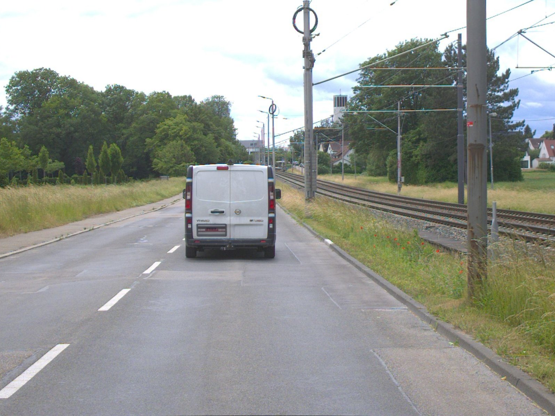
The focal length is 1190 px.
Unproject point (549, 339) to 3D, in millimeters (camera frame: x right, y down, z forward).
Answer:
(2377, 1142, 10407)

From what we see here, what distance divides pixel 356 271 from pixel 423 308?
22.3 feet

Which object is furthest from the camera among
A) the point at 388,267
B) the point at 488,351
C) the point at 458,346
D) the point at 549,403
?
the point at 388,267

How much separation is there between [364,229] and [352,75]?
16.7m

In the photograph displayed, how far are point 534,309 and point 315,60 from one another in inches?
1403

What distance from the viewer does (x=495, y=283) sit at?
42.3ft

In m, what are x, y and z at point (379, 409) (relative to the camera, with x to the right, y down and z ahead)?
(0.71, 1.39, 8.25)

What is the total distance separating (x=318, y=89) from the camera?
1840 inches

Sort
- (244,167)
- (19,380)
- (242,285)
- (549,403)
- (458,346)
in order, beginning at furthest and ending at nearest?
(244,167) > (242,285) > (458,346) > (19,380) > (549,403)

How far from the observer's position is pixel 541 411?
26.5 feet

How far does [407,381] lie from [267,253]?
567 inches

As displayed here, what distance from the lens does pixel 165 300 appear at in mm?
15837

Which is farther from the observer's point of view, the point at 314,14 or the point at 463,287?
the point at 314,14

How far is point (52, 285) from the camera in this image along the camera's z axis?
750 inches

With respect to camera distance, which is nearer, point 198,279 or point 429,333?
point 429,333

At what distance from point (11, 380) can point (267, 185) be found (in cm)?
1398

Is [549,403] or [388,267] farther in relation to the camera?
[388,267]

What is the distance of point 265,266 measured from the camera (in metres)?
22.4

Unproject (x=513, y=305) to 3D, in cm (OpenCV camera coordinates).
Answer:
(237, 97, 1196)

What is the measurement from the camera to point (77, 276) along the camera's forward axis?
20340 millimetres

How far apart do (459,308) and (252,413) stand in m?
5.79

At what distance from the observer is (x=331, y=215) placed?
38.5 m

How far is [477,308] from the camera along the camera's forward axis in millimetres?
12937
